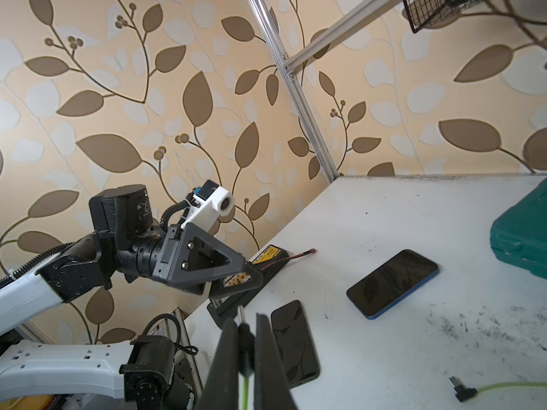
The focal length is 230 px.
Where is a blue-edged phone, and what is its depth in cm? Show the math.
Position in the image: (409, 269)
Endpoints: (357, 307), (425, 257)
Size in the image = sqrt((425 - 357)^2 + (307 - 257)^2) = 84 px
True size: about 14.7 cm
Distance from the camera = focal length * true size / size in the image = 230 * 14.7 / 84 = 40.2 cm
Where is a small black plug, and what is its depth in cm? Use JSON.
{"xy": [466, 393], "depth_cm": 25.6}
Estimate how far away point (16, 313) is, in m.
0.29
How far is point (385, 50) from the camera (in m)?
0.53
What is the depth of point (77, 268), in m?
0.29
